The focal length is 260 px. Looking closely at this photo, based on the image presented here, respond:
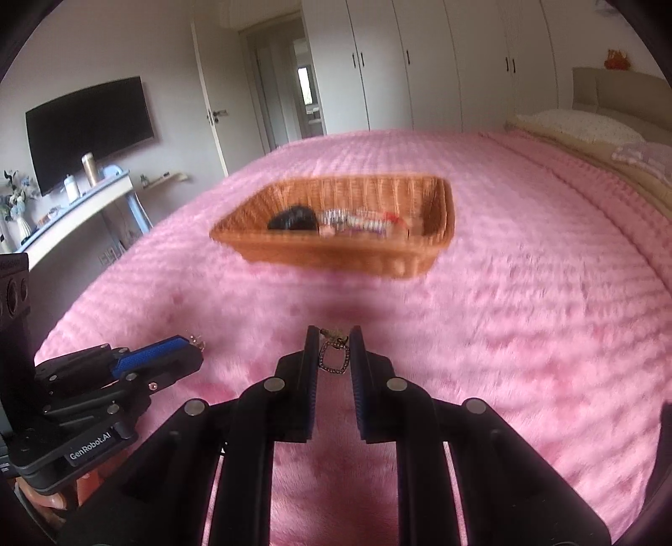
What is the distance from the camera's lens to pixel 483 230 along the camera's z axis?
0.319 meters

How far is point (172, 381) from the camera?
4.60 inches

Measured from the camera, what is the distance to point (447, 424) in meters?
0.065

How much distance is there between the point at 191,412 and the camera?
0.062 meters

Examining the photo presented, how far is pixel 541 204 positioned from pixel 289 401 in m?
0.536

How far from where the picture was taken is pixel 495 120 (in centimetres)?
152.9

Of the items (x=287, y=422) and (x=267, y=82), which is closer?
(x=287, y=422)

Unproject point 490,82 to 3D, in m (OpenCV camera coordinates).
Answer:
(1.223, -1.502, 1.341)

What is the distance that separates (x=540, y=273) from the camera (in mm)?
232

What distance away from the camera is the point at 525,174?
1.687ft

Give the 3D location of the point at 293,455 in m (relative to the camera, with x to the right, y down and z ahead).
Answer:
(-0.027, 0.119, 0.138)

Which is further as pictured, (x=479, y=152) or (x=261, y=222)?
(x=479, y=152)

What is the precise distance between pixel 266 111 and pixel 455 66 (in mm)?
2878

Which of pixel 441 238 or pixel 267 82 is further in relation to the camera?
pixel 267 82

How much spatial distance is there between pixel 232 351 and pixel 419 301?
18.1 centimetres

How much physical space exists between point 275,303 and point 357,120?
203.4 cm

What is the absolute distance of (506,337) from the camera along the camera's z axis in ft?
0.594

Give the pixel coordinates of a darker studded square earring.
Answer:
(333, 357)
